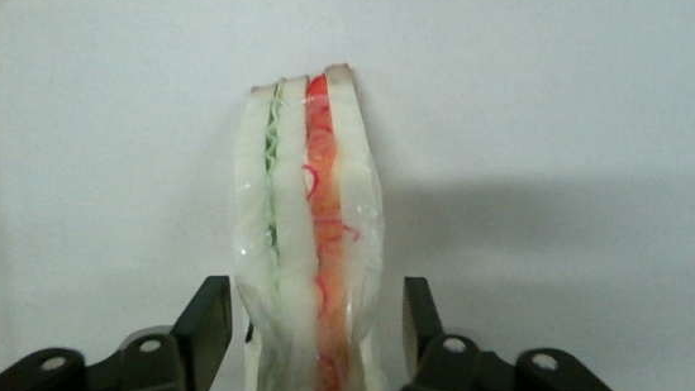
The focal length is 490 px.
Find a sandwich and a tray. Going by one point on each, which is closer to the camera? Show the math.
Sandwich: pixel (308, 235), depth ~ 16.2 cm
Tray: pixel (555, 84), depth ~ 22.1 cm
Comparison: 16.2 < 22.1
Closer: sandwich
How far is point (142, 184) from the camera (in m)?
0.227
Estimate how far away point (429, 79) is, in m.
0.222
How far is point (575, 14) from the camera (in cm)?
22.0
